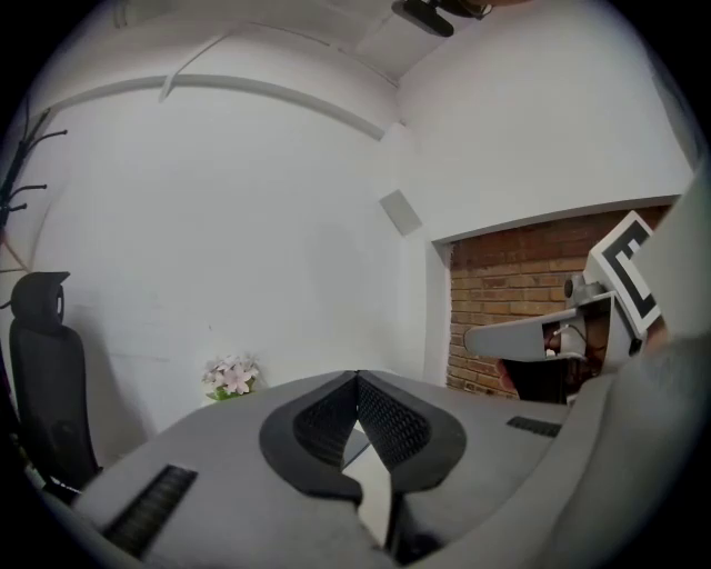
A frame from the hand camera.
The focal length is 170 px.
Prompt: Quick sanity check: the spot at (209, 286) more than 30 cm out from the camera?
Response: Yes.

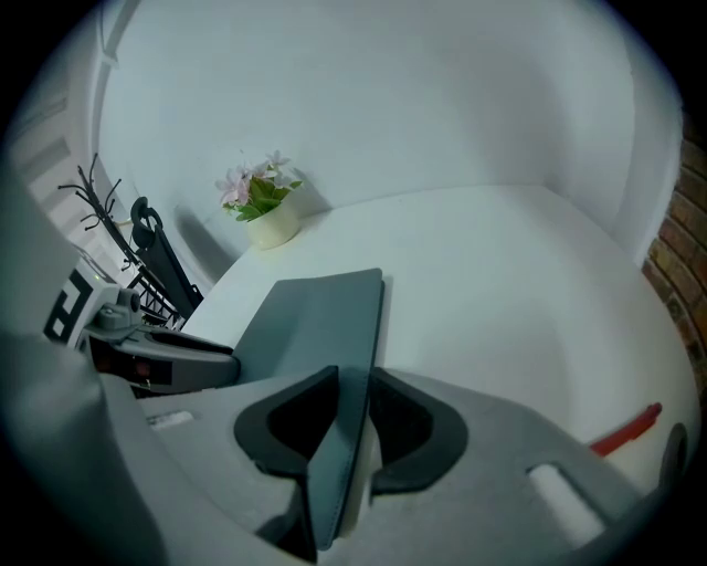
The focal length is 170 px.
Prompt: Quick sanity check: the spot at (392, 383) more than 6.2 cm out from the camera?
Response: Yes.

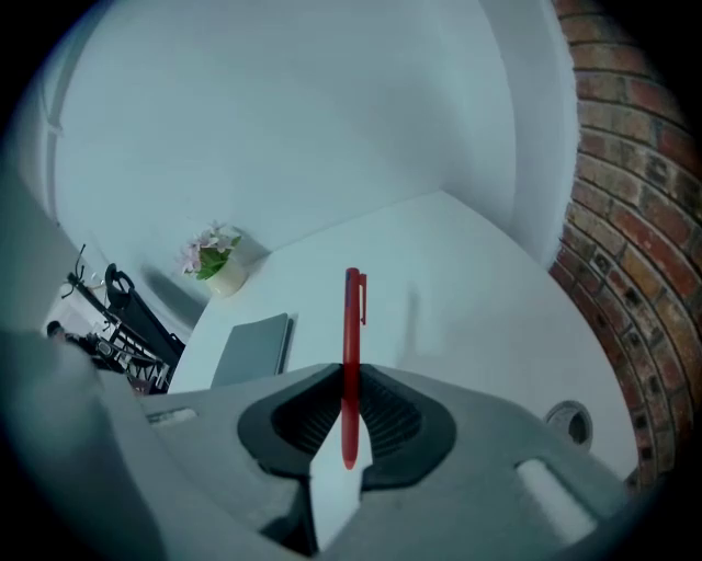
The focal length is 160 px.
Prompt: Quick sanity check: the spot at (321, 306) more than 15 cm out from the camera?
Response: Yes.

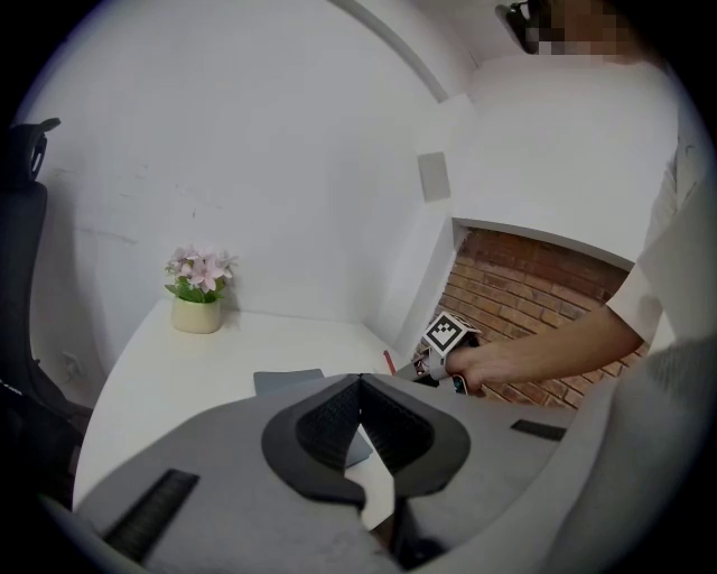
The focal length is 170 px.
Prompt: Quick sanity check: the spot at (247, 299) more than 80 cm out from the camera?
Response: No.

